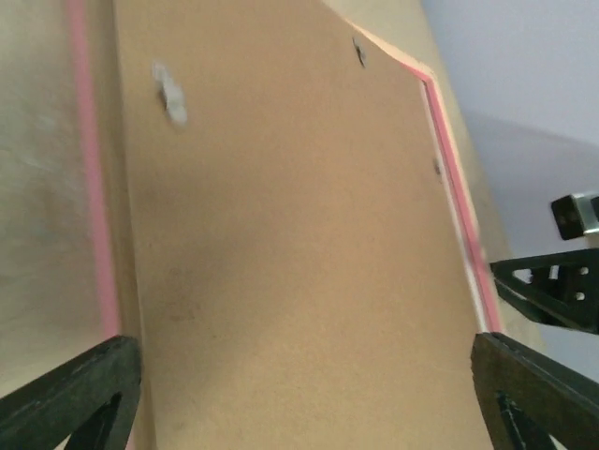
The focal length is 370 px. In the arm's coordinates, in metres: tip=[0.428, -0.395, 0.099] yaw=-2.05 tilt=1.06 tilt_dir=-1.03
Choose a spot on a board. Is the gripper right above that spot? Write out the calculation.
Board: pixel (282, 235)
Spot straight below the gripper: (180, 363)
Offset right in the picture ≈ 0.051 m
Offset up in the picture ≈ 0.067 m
Picture right, in the arm's axes = (cos(yaw), sin(yaw)) = (cos(-2.05), sin(-2.05)) = (-0.461, -0.887)
Picture up, in the arm's axes = (-sin(yaw), cos(yaw)) = (0.887, -0.461)
Move = offset right × picture right + offset up × picture up = 0.051 × (-0.461, -0.887) + 0.067 × (0.887, -0.461) = (0.036, -0.076) m
Target = tip + move = (0.428, -0.395) + (0.036, -0.076) = (0.464, -0.471) m
Distance to move = √(0.036² + (-0.076)²) = 0.084 m
Lined up (within 0.02 m)? 0.084 ≥ 0.02, so no
